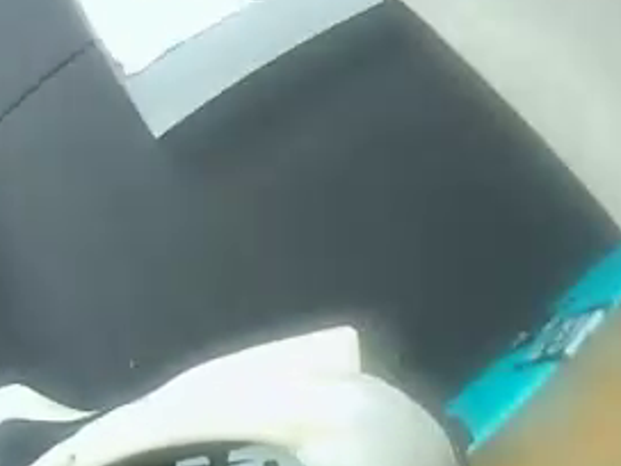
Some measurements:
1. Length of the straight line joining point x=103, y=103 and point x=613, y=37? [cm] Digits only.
173.6
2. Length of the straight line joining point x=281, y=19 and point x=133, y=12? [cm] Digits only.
23.5
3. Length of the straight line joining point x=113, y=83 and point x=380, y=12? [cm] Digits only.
31.1
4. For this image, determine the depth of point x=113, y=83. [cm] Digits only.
50.9
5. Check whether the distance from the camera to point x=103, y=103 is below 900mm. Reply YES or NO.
YES
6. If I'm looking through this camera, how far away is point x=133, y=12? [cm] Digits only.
54.4
